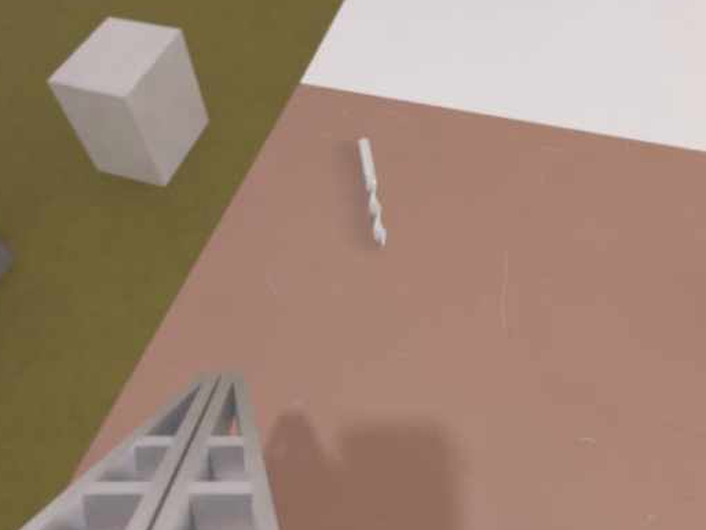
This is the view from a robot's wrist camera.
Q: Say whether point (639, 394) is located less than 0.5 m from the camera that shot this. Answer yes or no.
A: yes
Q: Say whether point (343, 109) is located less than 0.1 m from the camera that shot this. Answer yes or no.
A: no
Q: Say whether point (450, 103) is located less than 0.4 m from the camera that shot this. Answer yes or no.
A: yes
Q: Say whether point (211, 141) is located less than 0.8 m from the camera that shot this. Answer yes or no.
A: no
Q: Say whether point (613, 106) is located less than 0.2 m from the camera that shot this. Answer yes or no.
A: no
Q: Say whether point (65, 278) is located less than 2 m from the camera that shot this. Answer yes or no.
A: yes
